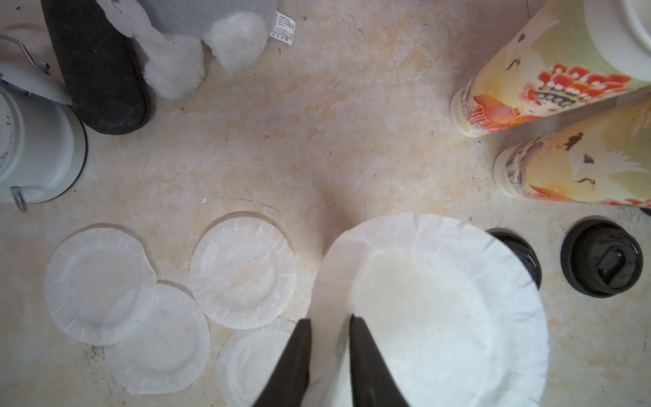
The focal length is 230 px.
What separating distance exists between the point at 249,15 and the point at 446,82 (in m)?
0.23

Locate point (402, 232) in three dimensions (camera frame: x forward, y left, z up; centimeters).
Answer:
(9.9, -3.2, -1.2)

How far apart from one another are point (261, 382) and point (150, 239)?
0.20 metres

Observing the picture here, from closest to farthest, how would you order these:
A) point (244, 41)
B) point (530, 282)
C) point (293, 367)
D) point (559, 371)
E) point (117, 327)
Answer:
1. point (293, 367)
2. point (530, 282)
3. point (244, 41)
4. point (117, 327)
5. point (559, 371)

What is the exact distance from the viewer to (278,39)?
0.27m

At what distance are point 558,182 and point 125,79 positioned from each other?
0.43 meters

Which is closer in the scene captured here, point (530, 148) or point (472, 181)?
point (530, 148)

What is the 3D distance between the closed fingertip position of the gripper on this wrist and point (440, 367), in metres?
0.05

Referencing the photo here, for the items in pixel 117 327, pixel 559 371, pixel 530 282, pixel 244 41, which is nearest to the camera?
pixel 530 282

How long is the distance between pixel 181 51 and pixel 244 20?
0.211 ft

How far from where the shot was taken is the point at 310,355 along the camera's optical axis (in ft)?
0.27

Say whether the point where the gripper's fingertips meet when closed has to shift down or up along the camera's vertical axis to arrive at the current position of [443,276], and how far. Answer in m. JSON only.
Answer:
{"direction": "up", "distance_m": 0.019}

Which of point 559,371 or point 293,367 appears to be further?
point 559,371

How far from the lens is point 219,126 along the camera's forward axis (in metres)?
0.27

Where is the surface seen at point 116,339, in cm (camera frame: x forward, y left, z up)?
(25.2, 23.5, -14.3)

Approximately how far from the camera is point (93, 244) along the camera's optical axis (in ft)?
0.83

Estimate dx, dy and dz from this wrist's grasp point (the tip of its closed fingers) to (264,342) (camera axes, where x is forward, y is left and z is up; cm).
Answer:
(17.1, 7.4, -10.4)

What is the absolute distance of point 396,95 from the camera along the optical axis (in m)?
0.28

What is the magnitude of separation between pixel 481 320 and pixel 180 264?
28.8 cm

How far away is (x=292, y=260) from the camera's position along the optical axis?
0.26m

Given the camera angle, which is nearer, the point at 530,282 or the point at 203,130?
the point at 530,282

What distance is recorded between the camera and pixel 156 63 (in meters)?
0.22

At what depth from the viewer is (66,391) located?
0.26 metres

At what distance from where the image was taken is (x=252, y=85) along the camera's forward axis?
0.879 feet

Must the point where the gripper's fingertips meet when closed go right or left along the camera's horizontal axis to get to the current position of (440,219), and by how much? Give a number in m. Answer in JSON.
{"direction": "right", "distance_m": 0.047}

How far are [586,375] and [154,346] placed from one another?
52.5 centimetres

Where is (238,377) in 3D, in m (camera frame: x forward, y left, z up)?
(0.264, 0.105, -0.191)
